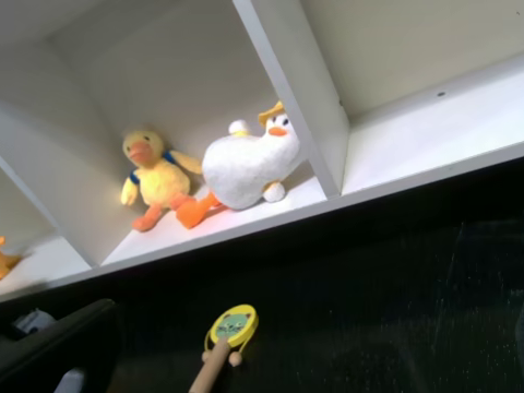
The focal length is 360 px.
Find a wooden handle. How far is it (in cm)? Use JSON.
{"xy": [207, 376], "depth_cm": 30.7}
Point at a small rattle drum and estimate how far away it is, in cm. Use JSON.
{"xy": [229, 334], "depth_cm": 34.1}
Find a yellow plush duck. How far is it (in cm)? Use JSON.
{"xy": [161, 180], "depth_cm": 45.6}
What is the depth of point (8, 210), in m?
0.687
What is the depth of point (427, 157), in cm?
30.2
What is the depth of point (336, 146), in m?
0.350
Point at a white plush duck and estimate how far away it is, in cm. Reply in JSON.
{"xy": [251, 162], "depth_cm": 34.0}
